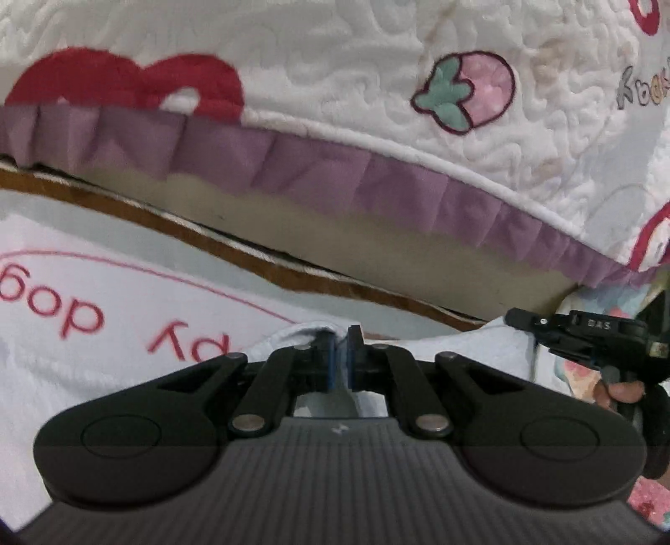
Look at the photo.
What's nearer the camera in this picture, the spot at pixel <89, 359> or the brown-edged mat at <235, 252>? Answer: The spot at pixel <89, 359>
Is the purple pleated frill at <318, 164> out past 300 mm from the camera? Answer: No
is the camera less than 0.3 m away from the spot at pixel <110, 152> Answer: Yes
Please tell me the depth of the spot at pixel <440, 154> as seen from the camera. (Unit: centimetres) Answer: 16.4 cm
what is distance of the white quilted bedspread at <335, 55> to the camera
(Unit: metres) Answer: 0.128 m
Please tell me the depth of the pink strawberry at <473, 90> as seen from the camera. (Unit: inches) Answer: 5.6 in
